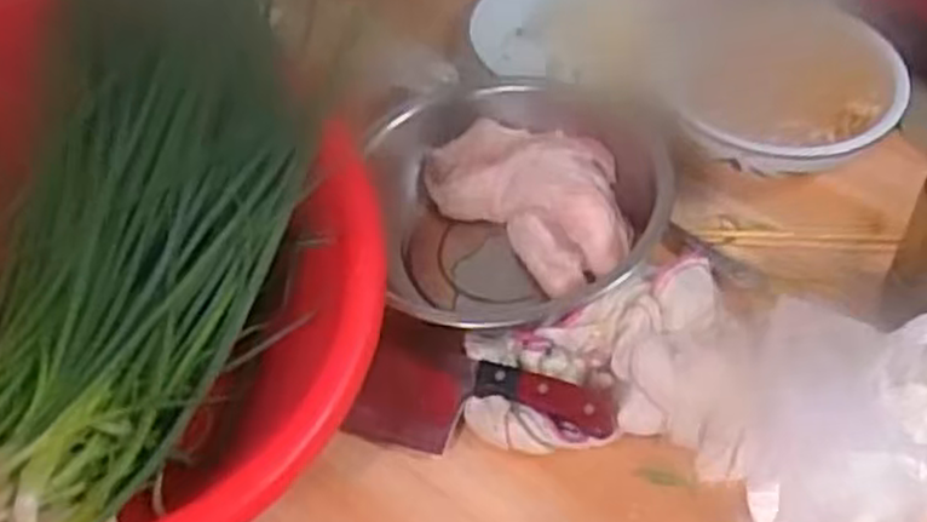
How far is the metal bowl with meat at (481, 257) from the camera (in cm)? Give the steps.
Opposite edges: (378, 199), (675, 199)
True size ≈ 25.2 cm
Apparent size = 675 - 378 = 297 px
Focal length ≈ 950 px
Depth = focal length × true size / apparent size = 950 × 25.2 / 297 = 80.6 cm
